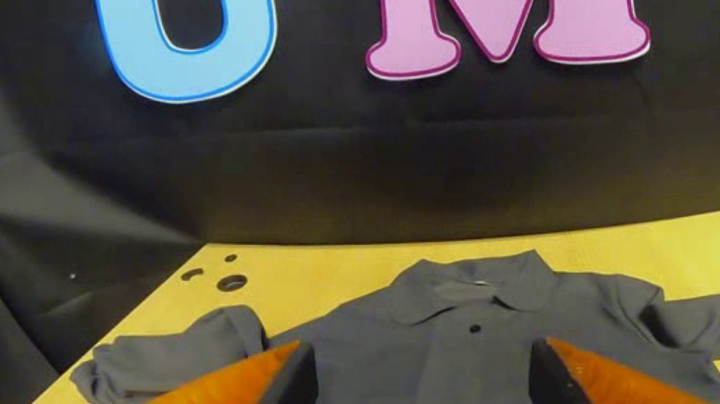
Q1. Check which of the spot at pixel (57, 61) and the spot at pixel (709, 3) is farther from the camera.
A1. the spot at pixel (57, 61)

Q2. depth from camera for the spot at pixel (647, 158)
A2. roughly 53.6 cm

Q3. Tell me the distance from the camera to the spot at pixel (446, 252).
A3. roughly 70.2 cm

Q4. What distance is there between the spot at pixel (647, 158) and the spot at pixel (446, 252)?
A4. roughly 35.4 cm

